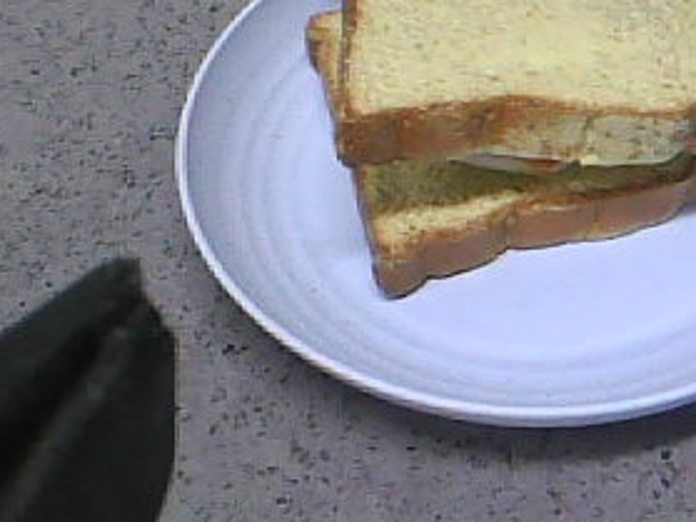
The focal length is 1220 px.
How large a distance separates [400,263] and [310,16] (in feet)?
0.389

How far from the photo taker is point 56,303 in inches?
4.01

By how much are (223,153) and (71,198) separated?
0.055 metres

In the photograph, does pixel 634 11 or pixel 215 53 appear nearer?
pixel 634 11

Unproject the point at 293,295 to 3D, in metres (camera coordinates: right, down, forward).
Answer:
(-0.016, 0.010, 0.367)

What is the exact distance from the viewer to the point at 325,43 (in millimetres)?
420

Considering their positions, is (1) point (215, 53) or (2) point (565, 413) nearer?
(2) point (565, 413)

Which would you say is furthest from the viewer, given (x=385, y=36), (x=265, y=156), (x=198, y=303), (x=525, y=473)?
(x=265, y=156)

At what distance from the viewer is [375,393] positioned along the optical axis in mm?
325

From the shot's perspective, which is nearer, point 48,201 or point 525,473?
point 525,473

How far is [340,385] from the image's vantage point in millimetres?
362

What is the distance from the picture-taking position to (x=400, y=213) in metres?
0.368

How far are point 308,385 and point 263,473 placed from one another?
29mm

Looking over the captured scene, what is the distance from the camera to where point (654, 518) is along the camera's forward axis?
1.063 feet

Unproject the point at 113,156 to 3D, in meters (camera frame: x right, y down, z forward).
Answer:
(-0.080, -0.037, 0.433)

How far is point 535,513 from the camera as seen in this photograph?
0.330 m

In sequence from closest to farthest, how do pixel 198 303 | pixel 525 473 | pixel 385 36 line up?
pixel 525 473 → pixel 385 36 → pixel 198 303

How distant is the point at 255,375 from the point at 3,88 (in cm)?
16.5

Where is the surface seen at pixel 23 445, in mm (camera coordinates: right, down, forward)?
(-22, 12, 90)

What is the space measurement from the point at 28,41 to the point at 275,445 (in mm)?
210

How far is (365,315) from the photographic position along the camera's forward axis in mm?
369

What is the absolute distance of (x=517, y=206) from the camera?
1.197 feet

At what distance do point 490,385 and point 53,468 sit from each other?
26.0 cm
